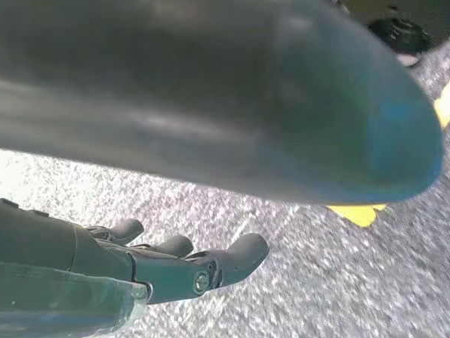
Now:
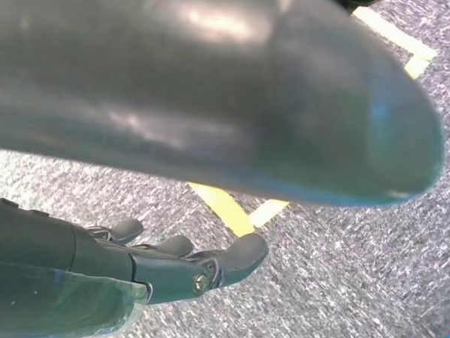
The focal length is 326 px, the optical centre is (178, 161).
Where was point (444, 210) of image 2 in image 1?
out of view
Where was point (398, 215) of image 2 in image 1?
out of view
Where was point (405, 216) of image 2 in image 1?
out of view
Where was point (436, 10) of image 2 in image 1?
out of view
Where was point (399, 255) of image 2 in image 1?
out of view
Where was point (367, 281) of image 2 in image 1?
out of view
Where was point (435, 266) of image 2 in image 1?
out of view
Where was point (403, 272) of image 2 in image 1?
out of view
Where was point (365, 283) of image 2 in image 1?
out of view
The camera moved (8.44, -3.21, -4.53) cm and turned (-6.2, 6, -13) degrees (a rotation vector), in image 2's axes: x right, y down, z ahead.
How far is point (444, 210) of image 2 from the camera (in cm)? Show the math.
In image 1: out of view, so can't triangulate
Estimated depth ≈ 55.6 cm
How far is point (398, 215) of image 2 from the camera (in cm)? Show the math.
In image 1: out of view, so can't triangulate
Estimated depth ≈ 56.4 cm
